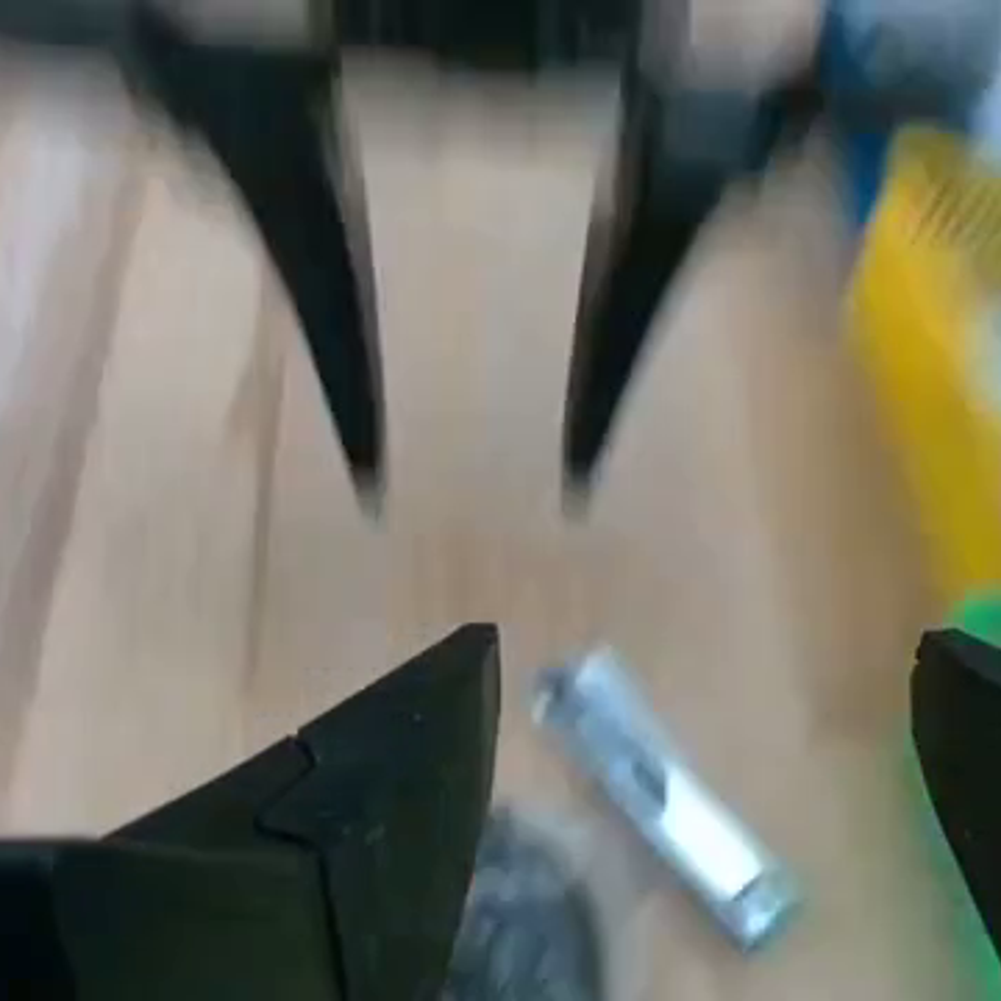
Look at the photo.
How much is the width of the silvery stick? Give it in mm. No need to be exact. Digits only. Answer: 21
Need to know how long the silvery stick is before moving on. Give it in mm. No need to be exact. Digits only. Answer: 80
